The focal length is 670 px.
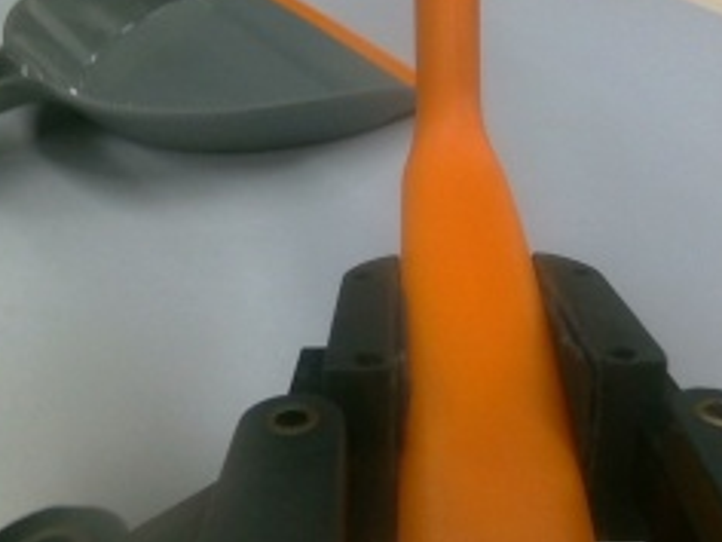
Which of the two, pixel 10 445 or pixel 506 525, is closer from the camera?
pixel 506 525

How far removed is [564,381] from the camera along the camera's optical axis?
3.26 inches

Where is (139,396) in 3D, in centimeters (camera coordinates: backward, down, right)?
(-19.7, 3.6, -6.4)

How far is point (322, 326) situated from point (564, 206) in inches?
4.04

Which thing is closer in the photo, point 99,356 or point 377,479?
point 377,479

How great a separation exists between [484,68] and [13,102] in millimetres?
201

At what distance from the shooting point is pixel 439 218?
9.9cm

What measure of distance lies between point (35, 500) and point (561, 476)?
15.2 cm

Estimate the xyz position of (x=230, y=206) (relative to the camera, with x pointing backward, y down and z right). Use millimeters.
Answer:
(-253, -24, -48)

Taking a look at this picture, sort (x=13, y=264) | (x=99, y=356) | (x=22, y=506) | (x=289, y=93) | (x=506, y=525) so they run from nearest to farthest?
(x=506, y=525), (x=22, y=506), (x=99, y=356), (x=13, y=264), (x=289, y=93)

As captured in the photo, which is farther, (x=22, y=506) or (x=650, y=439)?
(x=22, y=506)

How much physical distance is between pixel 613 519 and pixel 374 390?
0.033 metres

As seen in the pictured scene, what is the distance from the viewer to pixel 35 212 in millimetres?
257

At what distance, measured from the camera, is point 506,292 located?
0.091m

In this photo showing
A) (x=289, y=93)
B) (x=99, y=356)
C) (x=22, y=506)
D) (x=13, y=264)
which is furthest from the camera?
(x=289, y=93)

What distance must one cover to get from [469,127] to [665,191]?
16.3cm

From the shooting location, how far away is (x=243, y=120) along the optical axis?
25.3 centimetres

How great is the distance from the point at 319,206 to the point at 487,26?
0.162 m

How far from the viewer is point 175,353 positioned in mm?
207

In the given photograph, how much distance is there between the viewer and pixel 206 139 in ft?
0.865

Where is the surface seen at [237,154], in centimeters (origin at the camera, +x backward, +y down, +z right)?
(-27.5, -4.7, -5.0)

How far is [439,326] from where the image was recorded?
8.9cm

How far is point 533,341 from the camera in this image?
87 mm
